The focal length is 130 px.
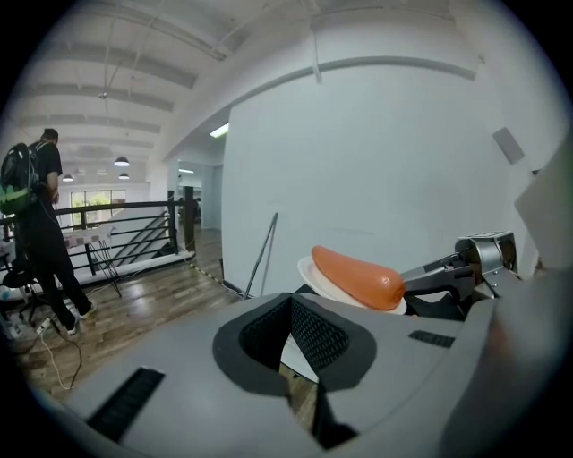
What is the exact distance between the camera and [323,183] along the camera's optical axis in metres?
0.803

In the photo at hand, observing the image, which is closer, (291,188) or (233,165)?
(291,188)

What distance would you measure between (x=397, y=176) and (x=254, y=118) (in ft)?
4.004

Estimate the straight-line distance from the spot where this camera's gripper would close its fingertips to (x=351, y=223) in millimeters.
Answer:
738

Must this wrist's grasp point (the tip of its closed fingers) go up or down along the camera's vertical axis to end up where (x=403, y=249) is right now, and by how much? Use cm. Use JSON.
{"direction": "down", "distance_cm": 6.4}

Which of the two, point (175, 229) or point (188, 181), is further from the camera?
point (188, 181)

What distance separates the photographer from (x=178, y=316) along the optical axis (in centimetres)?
89.5

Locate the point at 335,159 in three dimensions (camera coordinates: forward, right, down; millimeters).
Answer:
(749, 289, -415)

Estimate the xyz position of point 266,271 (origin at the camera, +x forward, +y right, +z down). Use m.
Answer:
(1.114, -0.182, 0.374)

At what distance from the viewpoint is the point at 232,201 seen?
4.081 ft

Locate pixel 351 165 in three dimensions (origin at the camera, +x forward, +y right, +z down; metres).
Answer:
(0.709, 0.371, -0.362)

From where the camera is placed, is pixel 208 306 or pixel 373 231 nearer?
pixel 373 231

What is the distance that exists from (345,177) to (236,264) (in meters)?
1.226

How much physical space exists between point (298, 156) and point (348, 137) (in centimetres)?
34.7

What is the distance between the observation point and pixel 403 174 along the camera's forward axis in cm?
57.3

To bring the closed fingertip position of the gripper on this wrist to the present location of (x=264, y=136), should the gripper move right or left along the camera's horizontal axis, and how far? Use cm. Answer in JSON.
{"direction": "left", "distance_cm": 19.8}

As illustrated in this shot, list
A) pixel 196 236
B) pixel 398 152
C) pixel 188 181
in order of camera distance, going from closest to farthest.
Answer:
pixel 398 152
pixel 196 236
pixel 188 181

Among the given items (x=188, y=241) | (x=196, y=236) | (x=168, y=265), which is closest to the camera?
(x=168, y=265)

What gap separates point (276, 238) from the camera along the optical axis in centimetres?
102.5

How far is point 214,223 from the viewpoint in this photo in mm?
4640

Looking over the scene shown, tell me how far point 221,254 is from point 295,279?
1966mm

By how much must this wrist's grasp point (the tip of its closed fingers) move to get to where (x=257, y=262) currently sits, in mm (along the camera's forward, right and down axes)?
(877, -236, 209)

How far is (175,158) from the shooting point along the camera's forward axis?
2927 mm

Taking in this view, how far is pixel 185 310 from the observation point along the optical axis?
0.982 metres

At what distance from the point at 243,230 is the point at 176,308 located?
3.388ft

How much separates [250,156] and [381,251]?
3.994 ft

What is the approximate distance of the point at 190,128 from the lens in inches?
64.71
